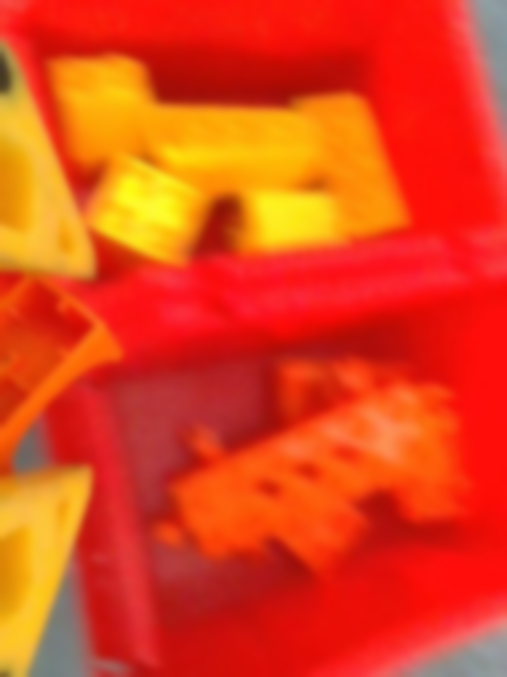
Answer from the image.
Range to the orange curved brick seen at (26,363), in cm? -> around 8.8 centimeters
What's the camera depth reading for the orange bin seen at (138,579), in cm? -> around 16.4 centimeters
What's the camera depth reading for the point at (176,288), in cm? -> around 15.0 centimeters
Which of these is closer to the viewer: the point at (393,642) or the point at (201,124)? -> the point at (393,642)
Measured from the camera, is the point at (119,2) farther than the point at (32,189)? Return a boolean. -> true
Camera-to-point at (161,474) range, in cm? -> around 21.2 centimeters
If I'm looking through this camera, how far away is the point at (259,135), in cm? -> around 21.6 centimeters
